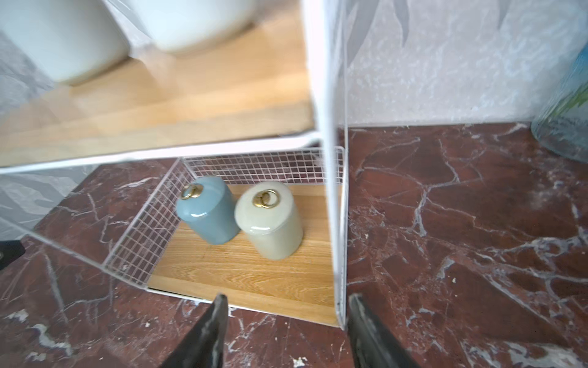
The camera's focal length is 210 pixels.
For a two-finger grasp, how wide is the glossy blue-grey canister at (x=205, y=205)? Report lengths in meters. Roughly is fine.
~0.10 meters
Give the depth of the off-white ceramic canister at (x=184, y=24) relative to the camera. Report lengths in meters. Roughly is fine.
~0.11 meters
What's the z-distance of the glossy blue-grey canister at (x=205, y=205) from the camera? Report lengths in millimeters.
~276 millimeters
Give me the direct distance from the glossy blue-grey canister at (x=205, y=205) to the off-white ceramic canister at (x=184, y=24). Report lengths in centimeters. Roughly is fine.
~20 centimeters
